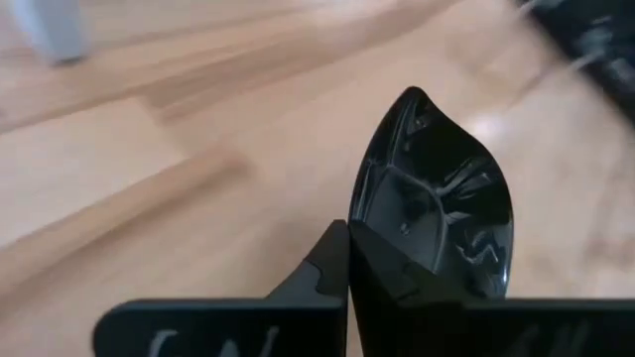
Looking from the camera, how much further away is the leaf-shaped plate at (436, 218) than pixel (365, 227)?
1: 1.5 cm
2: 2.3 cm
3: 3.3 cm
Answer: 3
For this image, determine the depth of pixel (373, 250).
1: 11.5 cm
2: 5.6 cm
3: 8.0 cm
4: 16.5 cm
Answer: 3
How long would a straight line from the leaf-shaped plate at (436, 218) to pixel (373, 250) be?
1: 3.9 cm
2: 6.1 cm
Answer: 2
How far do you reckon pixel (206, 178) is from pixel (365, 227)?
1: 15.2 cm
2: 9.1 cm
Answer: 2
